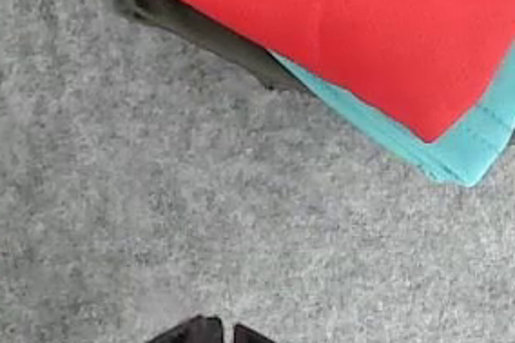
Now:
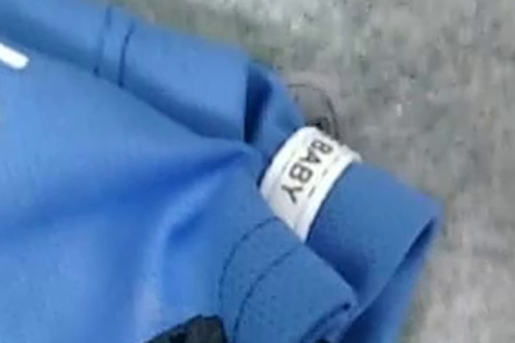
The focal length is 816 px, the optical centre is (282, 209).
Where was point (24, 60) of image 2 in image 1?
out of view
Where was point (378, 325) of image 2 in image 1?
out of view
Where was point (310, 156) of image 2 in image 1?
out of view
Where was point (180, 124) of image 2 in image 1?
out of view
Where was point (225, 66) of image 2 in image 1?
out of view
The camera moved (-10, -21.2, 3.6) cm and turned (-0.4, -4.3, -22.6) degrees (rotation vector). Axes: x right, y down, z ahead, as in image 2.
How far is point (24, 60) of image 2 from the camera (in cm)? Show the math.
In image 1: out of view, so can't triangulate
Estimated depth ≈ 12.5 cm
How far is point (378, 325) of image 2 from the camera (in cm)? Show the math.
In image 1: out of view, so can't triangulate
Estimated depth ≈ 14.0 cm
